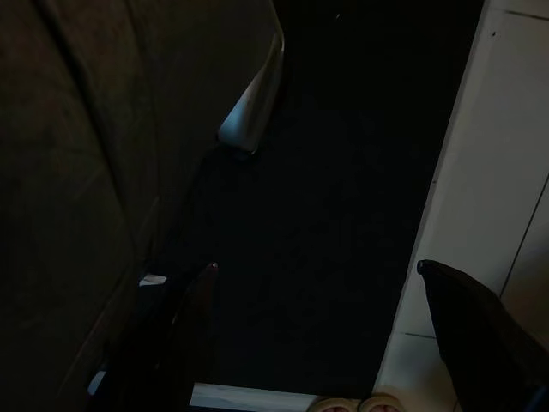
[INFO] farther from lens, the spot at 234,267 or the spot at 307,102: spot at 234,267
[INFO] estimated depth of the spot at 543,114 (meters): 0.51
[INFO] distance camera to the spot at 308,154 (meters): 0.53
